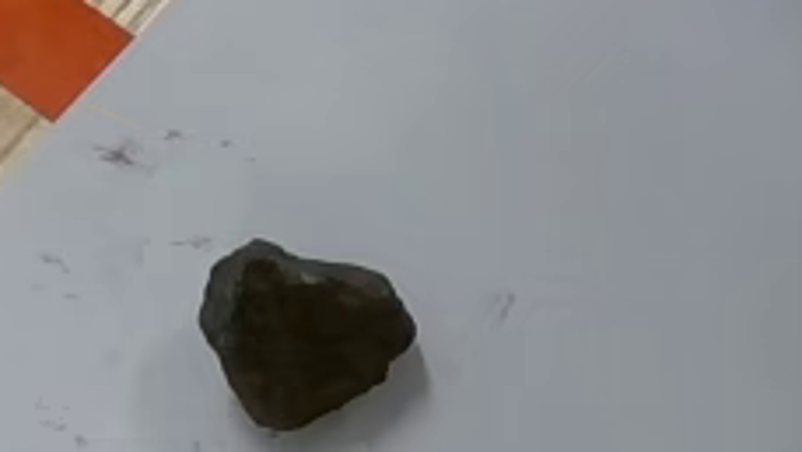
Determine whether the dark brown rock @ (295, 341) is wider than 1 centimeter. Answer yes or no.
yes
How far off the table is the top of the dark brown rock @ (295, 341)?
2.3 centimeters
